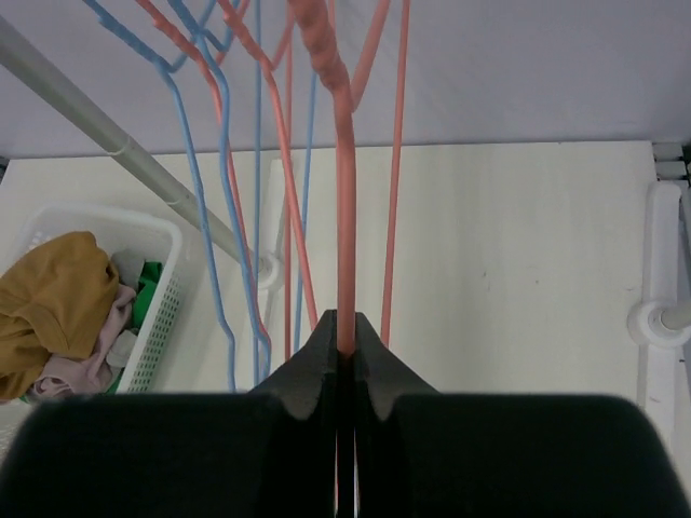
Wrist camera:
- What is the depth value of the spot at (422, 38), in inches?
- approximately 18.1in
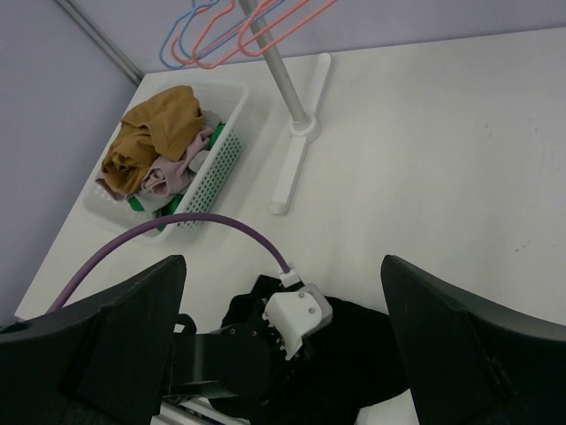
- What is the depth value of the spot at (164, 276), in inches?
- approximately 4.9in
